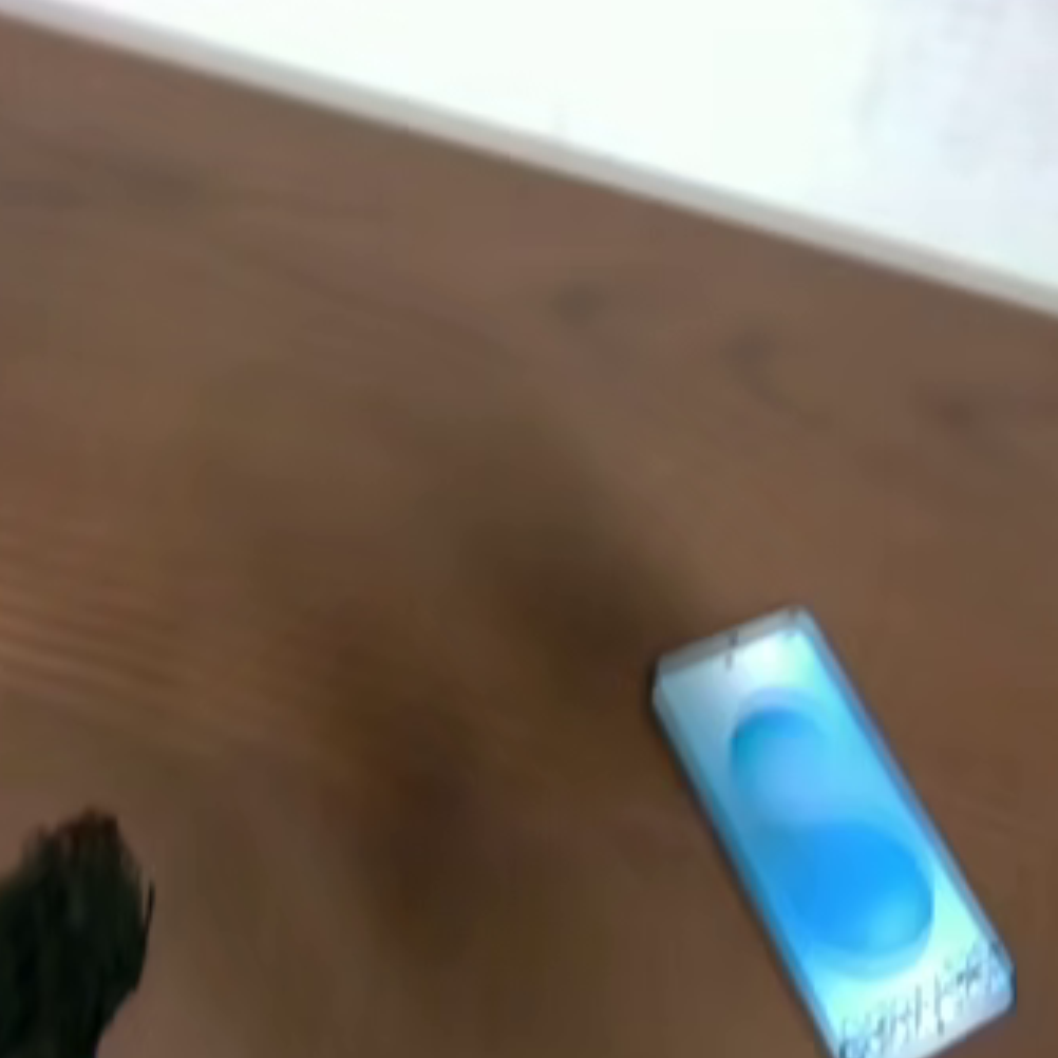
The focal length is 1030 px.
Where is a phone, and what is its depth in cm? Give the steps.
Location: (882, 932)
Endpoints: (728, 636), (941, 1050)
Size in the image = sqrt((941 - 728)**2 + (1050 - 636)**2) = 466 px
Real size ~ 16.0 cm
Distance from the camera = focal length * real size / size in the image = 1030 * 16.0 / 466 = 35.4 cm
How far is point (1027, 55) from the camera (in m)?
0.471
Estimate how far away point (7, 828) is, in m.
0.320
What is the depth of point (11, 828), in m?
0.320
